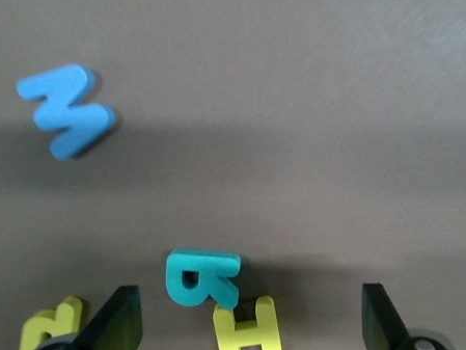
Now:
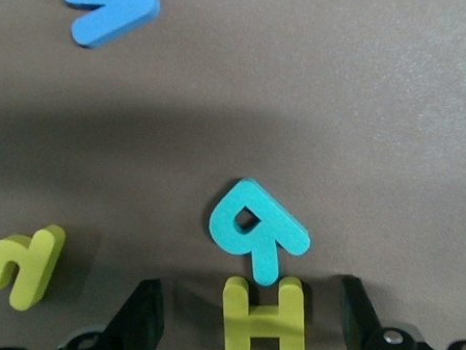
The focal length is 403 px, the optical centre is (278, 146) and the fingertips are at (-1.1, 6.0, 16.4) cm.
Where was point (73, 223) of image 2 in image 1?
[84, 293]
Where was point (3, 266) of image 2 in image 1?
[39, 337]
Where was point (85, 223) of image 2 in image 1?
[93, 291]
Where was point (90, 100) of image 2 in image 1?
[77, 199]
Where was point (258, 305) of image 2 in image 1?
[243, 321]
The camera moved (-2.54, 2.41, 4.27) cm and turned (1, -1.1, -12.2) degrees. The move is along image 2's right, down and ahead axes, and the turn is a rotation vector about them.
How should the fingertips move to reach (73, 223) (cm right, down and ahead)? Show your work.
In image 1: (84, 293)
Lens distortion: small
Without the rotation = (84, 293) rotated by (-1, 1.1, 12.2) degrees = (65, 256)
Disparity in y = 256 - 223 = 33 px
Pixels from centre = 256 - 146 = 110 px
Depth = (focal length × move down - pixels from centre × move ahead) / disparity = (403 × 2.41 - 110 × 4.27) / 33 = (971.23 - 469.7) / 33 = 501.53 / 33 = 15.2 cm
Right of the camera = (x - centre x) × depth / focal length = (73 - 278) × 15.2 / 403 = -7.7 cm
Down from the camera = (y - centre y) × depth / focal length = (223 - 146) × 15.2 / 403 = 2.9 cm
From the fingertips = (right, down, depth) - fingertips = (-7.7, 2.9, 15.2) - (-1.1, 6.0, 16.4) = (-6.6, -3.1, -1.2) cm
If I closed now, would that point be between the fingertips? no
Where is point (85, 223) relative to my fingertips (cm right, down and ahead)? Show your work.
In image 1: (93, 291)
Lens distortion: small
Without the rotation = (93, 291) rotated by (-1, 1.1, 12.2) degrees = (74, 256)
Disparity in y = 256 - 223 = 33 px
Pixels from centre = 256 - 146 = 110 px
Depth = (focal length × move down - pixels from centre × move ahead) / disparity = (403 × 2.41 - 110 × 4.27) / 33 = (971.23 - 469.7) / 33 = 501.53 / 33 = 15.2 cm
Right of the camera = (x - centre x) × depth / focal length = (85 - 278) × 15.2 / 403 = -7.3 cm
Down from the camera = (y - centre y) × depth / focal length = (223 - 146) × 15.2 / 403 = 2.9 cm
From the fingertips = (right, down, depth) - fingertips = (-7.3, 2.9, 15.2) - (-1.1, 6.0, 16.4) = (-6.2, -3.1, -1.2) cm
If I closed now, would that point be between the fingertips? no
